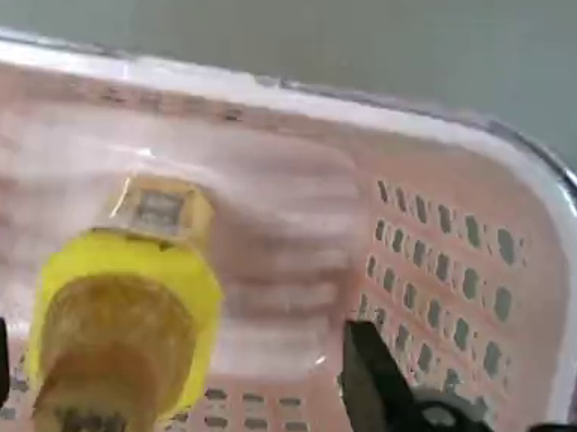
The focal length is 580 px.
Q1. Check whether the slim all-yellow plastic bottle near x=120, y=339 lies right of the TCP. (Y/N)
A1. N.

